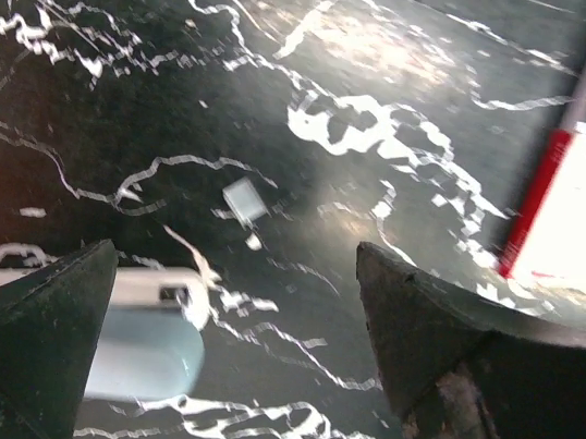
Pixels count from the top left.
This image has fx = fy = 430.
length of the small pale scrap at <243, 199>: 2 cm
the stapler at <145, 328>/the small pale scrap at <243, 199> farther from lens: the small pale scrap
